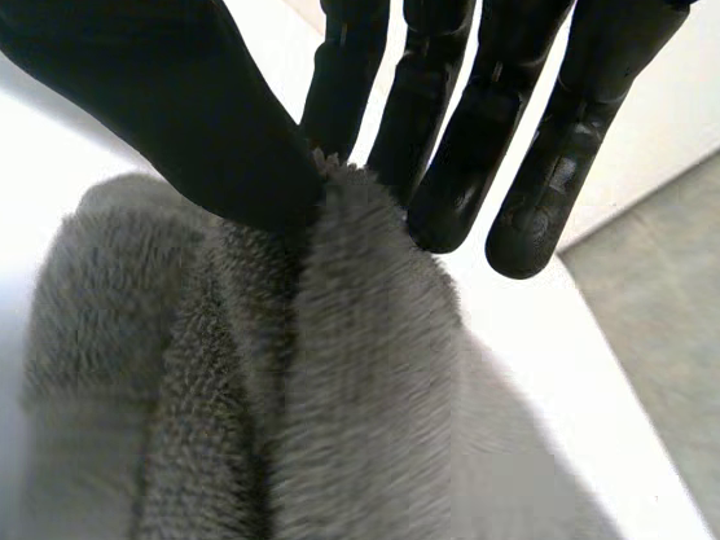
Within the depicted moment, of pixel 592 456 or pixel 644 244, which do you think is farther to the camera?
pixel 644 244

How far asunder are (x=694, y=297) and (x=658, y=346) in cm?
8.3

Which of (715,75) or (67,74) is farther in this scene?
(715,75)

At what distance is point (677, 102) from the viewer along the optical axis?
68.1cm

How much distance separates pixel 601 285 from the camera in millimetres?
801

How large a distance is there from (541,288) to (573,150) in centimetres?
55.6

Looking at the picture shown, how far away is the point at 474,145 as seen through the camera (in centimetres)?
12.6

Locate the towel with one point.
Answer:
[341,437]

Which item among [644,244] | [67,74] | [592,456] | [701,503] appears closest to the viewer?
[67,74]

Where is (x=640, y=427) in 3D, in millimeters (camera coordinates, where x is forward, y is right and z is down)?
(605, 335, 189)

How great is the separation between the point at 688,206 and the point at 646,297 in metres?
0.154

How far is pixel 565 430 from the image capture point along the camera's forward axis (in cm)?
41.5

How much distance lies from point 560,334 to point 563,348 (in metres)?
0.023

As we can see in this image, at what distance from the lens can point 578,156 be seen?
0.385ft

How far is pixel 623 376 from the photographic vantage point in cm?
69.6

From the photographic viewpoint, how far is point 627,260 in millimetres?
787

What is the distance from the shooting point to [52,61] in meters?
0.061

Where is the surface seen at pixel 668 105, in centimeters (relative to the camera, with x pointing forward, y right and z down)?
(68.3, 42.0, -22.4)
